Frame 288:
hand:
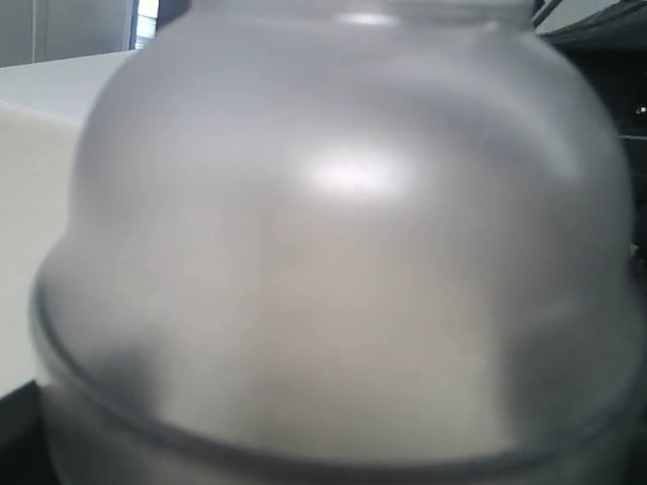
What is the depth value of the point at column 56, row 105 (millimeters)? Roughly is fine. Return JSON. {"estimate_mm": 671}
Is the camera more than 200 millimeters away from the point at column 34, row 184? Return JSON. {"estimate": true}
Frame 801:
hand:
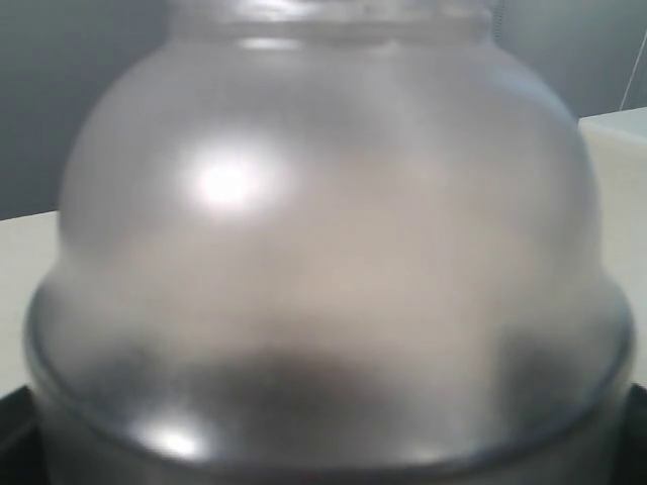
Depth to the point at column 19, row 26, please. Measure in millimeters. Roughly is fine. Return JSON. {"estimate_mm": 625}
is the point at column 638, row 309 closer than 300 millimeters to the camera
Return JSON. {"estimate": false}
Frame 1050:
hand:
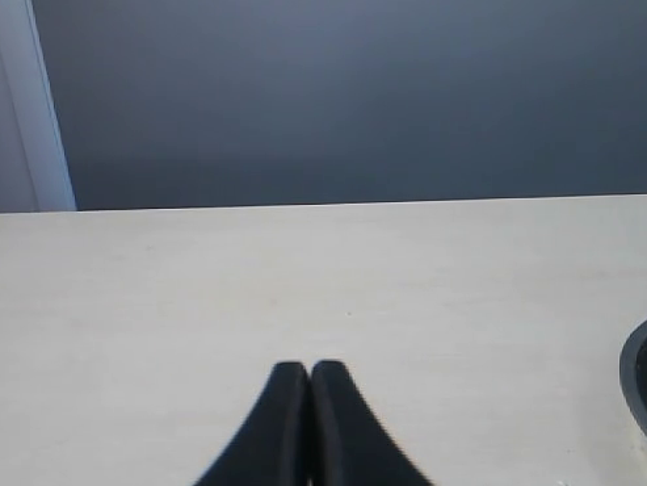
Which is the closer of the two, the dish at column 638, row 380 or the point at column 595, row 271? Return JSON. {"estimate": "dish at column 638, row 380"}
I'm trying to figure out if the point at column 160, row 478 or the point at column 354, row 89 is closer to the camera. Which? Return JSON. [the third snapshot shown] {"estimate": "point at column 160, row 478"}
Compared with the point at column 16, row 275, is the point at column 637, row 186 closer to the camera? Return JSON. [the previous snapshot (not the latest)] {"estimate": false}
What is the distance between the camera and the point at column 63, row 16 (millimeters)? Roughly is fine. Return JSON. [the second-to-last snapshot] {"estimate_mm": 642}
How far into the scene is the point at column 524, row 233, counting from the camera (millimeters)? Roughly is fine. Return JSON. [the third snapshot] {"estimate_mm": 646}
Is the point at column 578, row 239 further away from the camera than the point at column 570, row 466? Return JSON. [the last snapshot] {"estimate": true}
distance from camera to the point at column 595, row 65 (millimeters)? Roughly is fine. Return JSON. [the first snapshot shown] {"estimate_mm": 166}
